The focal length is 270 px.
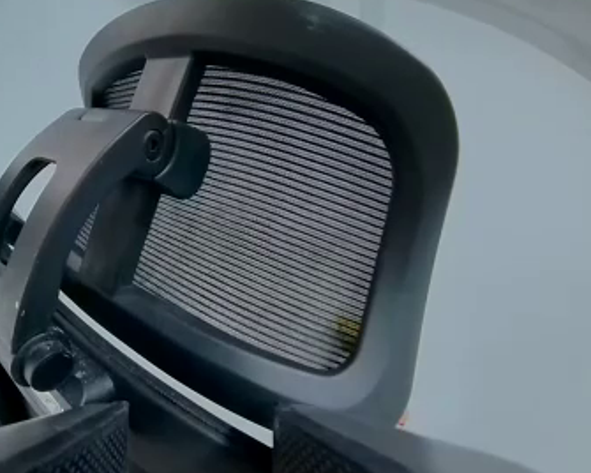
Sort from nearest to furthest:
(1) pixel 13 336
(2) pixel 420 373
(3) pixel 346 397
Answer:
(1) pixel 13 336 < (3) pixel 346 397 < (2) pixel 420 373

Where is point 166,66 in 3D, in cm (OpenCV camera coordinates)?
(-6.0, -9.2, 12.0)

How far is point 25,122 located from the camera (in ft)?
1.190

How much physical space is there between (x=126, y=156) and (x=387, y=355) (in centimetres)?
14.3

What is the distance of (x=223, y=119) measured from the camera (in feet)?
0.415

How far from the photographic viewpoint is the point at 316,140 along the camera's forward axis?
13.0 cm

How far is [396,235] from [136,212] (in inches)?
4.71

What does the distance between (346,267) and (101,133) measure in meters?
0.122

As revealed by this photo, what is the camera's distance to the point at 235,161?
12.6 cm

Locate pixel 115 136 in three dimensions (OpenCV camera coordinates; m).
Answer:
(-0.068, -0.043, 0.089)

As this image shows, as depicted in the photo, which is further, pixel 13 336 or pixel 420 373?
pixel 420 373

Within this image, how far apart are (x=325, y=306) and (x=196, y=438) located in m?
0.079

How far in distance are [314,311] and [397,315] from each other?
39 mm

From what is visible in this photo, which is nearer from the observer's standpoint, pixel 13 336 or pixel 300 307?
pixel 13 336

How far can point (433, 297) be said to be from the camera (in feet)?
2.589

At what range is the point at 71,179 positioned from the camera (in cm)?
7.9

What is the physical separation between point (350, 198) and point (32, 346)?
0.152 meters

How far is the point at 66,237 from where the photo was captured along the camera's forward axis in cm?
7.5

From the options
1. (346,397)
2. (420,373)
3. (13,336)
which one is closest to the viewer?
(13,336)

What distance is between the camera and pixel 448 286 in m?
0.824

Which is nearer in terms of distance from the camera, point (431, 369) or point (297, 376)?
point (297, 376)

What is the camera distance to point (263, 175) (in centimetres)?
12.6

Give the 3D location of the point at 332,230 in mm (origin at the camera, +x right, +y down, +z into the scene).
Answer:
(17, -3, 128)
